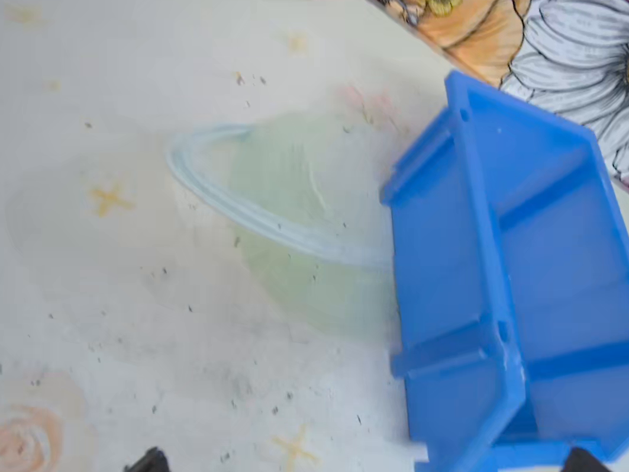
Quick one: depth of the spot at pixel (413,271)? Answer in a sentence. The camera sees the spot at pixel (413,271) at a depth of 29.4 cm.
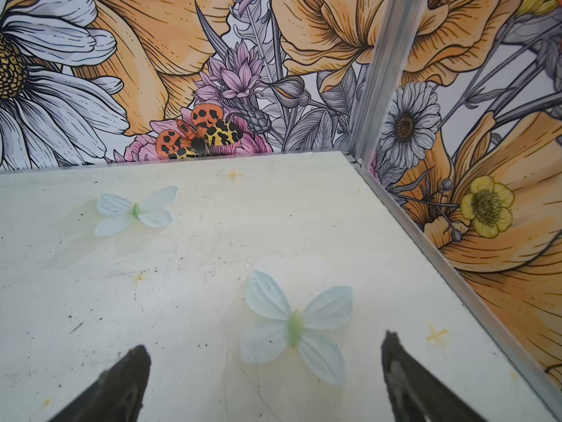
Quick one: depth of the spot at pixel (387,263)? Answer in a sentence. The camera sees the spot at pixel (387,263) at a depth of 26.4 cm.
